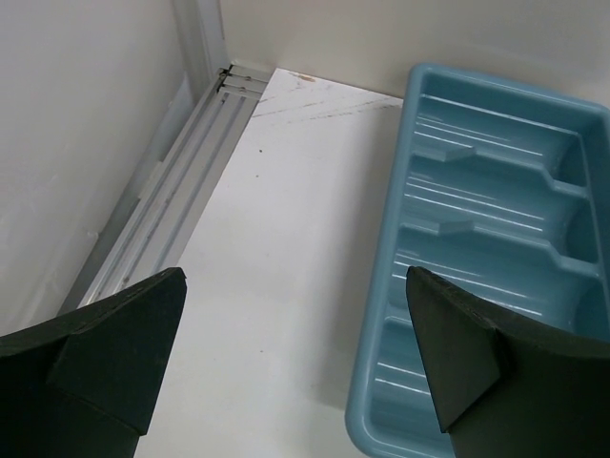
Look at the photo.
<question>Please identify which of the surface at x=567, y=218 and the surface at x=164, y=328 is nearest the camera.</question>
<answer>surface at x=164, y=328</answer>
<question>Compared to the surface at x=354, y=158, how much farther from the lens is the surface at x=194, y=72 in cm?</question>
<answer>13.4</answer>
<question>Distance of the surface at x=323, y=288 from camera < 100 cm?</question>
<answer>Yes</answer>
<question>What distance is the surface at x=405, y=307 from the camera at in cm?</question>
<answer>40.5</answer>
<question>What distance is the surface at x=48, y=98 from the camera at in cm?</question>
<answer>38.6</answer>
